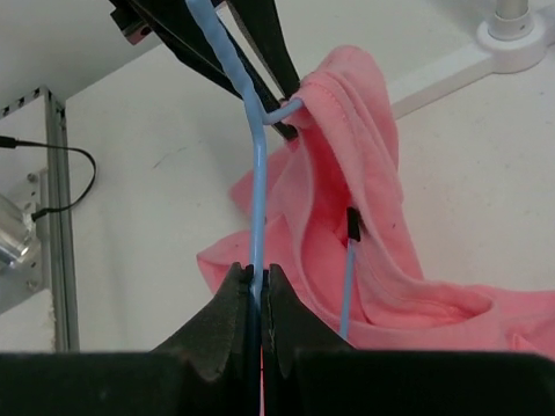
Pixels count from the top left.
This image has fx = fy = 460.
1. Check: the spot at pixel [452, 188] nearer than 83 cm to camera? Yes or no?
Yes
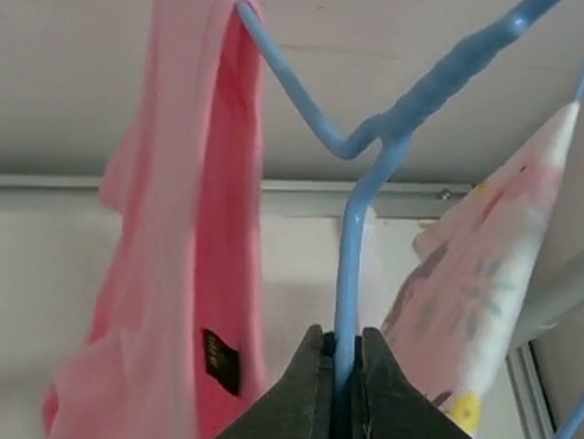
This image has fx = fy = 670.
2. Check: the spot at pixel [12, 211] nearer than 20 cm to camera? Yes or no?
No
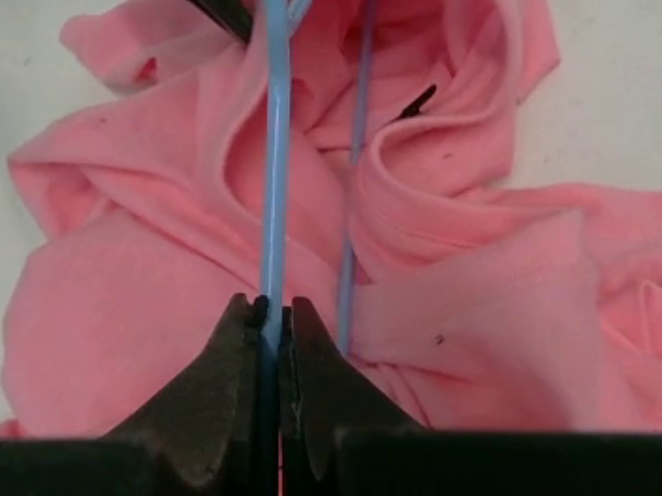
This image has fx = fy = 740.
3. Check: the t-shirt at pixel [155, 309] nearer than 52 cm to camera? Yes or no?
Yes
